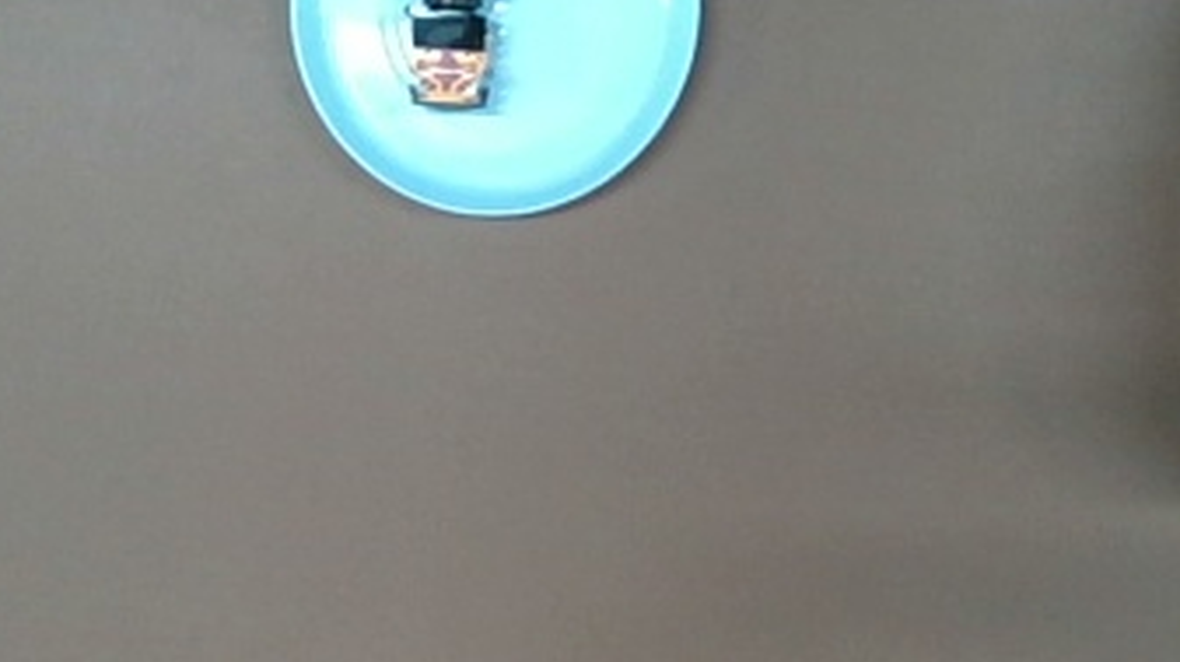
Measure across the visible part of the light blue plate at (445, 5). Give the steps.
Physical size ≈ 18.6 cm
Edges: (292, 5), (698, 5)
Apparent size = 698 − 292 = 406 px
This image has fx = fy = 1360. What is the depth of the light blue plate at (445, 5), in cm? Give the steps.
Distance = focal length × physical size / apparent size = 1360 × 18.6 / 406 = 62.3 cm
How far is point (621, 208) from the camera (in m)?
0.647
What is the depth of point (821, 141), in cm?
63.6
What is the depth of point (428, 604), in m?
0.689
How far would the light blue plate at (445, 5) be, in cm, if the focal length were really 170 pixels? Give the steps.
Distance = focal length × physical size / apparent size = 170 × 18.6 / 406 = 7.8 cm
